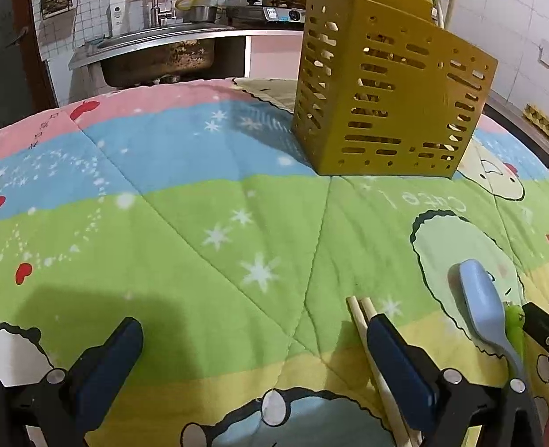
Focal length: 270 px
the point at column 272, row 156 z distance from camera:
198 mm
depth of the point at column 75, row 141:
195 mm
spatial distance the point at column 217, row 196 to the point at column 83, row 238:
85 mm
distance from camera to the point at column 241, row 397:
90 mm
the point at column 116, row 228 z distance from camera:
138 mm
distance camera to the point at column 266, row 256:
138 mm
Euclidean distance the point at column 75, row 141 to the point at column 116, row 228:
134 mm
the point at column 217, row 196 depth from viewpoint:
163 mm
